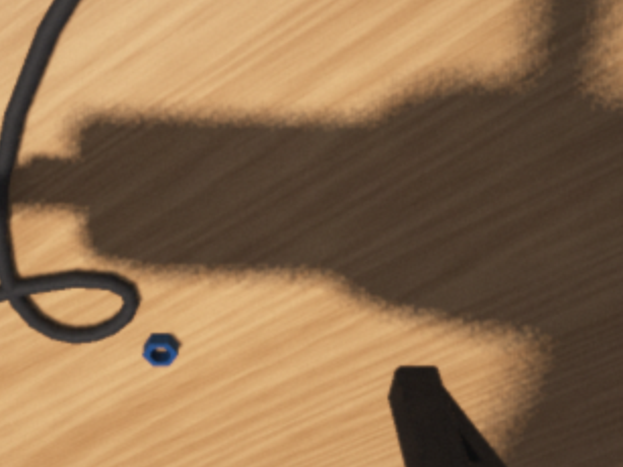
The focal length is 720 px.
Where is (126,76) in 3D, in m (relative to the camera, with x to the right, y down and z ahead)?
(-0.044, -0.038, 0.169)

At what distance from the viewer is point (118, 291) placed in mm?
201

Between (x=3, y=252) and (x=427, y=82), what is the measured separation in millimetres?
120

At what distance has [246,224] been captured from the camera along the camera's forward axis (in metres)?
0.20

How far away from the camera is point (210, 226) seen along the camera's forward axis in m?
0.20

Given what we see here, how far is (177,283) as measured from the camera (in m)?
0.21

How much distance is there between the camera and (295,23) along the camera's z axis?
16.6 centimetres

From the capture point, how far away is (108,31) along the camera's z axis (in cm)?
16.2

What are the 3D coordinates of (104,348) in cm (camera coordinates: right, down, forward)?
(-6.6, 3.6, 22.0)

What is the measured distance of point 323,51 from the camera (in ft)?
0.56

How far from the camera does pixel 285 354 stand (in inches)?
9.03

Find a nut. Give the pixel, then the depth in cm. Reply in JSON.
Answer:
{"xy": [161, 356], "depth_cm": 22.1}
